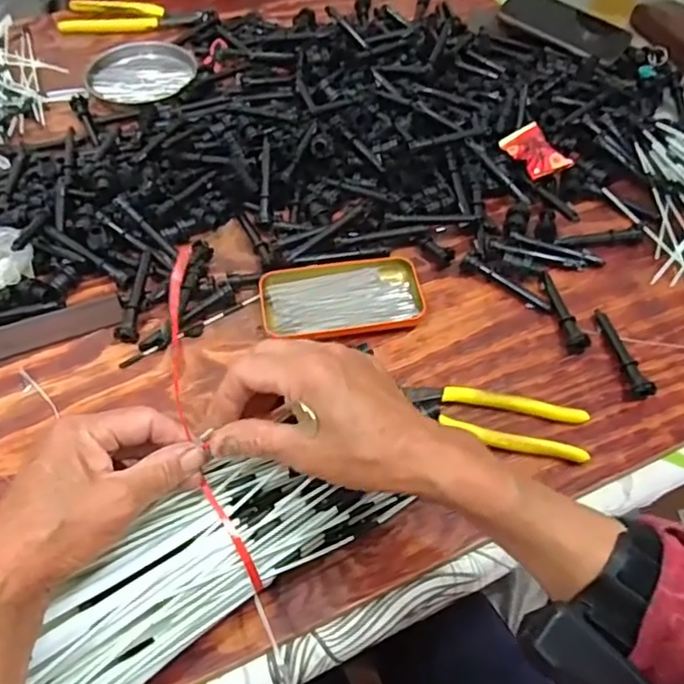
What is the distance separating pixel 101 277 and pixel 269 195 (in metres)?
0.187

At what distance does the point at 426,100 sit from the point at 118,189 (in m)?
0.358

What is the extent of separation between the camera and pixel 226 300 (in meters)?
0.579

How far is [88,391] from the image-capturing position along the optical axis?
52.6cm

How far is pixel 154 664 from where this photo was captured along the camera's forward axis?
0.365m

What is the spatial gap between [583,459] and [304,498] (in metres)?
0.226

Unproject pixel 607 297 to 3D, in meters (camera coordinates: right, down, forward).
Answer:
(0.253, -0.042, 0.594)

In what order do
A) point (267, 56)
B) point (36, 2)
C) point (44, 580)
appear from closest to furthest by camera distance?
point (44, 580) < point (267, 56) < point (36, 2)

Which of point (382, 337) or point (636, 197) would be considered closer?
point (382, 337)

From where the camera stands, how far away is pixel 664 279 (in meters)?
0.608

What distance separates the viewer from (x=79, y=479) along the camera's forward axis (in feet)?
1.061

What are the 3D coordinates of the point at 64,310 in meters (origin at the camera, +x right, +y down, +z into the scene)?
(-0.258, -0.028, 0.578)

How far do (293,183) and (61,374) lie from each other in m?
0.301

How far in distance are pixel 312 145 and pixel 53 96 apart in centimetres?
34.9

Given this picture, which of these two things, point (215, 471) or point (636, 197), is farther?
point (636, 197)

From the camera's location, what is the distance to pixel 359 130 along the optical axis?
69.8 cm

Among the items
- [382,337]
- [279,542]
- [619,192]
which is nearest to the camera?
[279,542]

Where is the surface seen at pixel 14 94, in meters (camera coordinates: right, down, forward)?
(-0.398, -0.299, 0.766)

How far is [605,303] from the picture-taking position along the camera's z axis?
0.587 m

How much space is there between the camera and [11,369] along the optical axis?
54.2cm

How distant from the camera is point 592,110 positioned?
73.2 centimetres

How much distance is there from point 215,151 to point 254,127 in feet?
0.213
